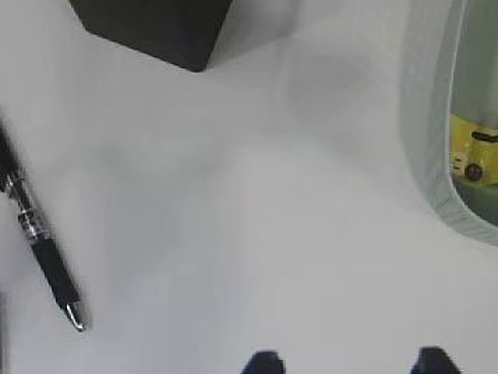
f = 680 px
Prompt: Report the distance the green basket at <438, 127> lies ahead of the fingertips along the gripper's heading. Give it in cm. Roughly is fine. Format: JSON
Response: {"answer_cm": 24}

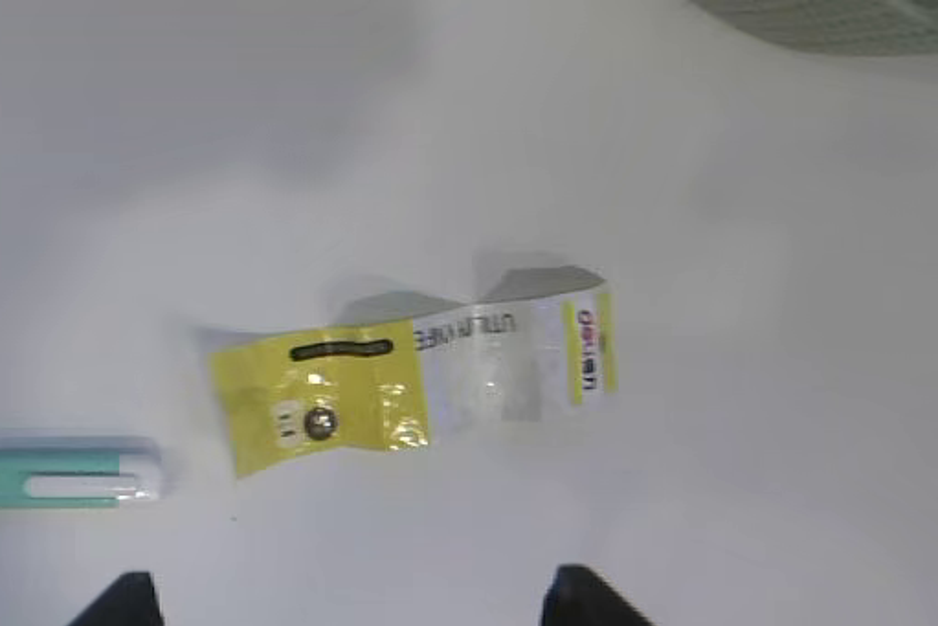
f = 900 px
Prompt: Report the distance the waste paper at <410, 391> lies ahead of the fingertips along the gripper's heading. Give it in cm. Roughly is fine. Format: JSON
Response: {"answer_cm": 15}

